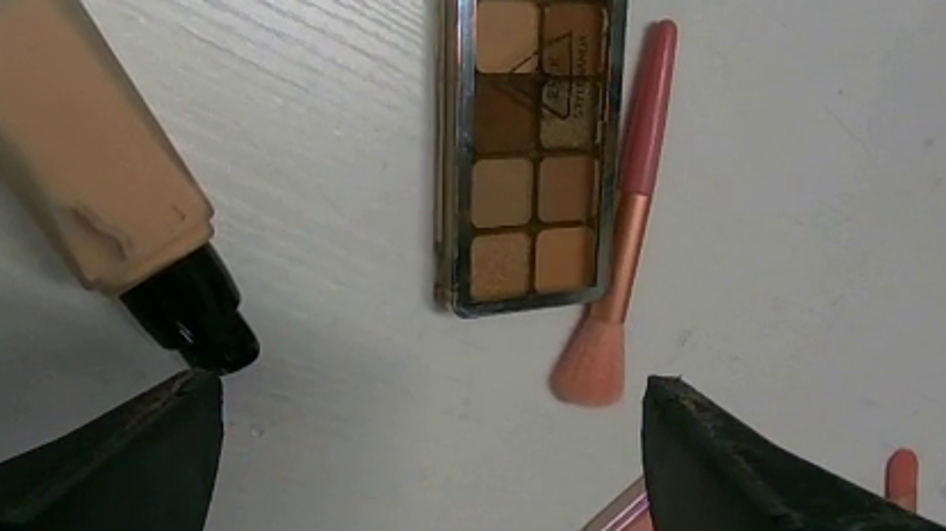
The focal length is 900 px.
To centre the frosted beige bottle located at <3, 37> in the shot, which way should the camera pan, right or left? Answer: Left
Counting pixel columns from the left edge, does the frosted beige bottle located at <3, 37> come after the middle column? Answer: No
